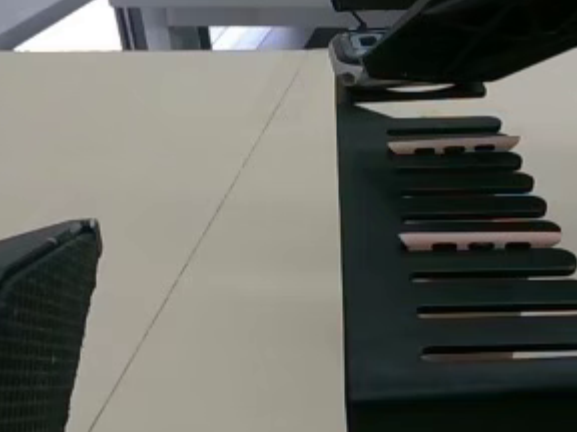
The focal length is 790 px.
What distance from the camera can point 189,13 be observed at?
106.6cm

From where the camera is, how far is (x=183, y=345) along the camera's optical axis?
1.322 ft

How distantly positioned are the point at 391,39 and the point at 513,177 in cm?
3.9

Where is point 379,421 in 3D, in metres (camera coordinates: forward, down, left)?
(0.110, 0.028, -0.013)

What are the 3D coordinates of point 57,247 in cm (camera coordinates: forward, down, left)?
(9.1, 0.4, 2.7)

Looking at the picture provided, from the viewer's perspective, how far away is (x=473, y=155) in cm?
15.8

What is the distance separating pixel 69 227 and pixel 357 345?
0.151 feet

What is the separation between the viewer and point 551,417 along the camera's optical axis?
0.11 metres

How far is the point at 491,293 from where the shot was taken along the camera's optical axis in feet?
0.41

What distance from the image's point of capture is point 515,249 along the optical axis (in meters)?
0.13

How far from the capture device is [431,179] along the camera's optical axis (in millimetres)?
154

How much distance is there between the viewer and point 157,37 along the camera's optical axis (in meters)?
1.12

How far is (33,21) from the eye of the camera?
111.9cm

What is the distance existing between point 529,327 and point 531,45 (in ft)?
0.23

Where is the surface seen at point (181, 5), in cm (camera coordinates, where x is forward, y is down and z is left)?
(105.6, -28.7, 14.6)

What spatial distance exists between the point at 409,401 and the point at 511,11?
0.09 meters
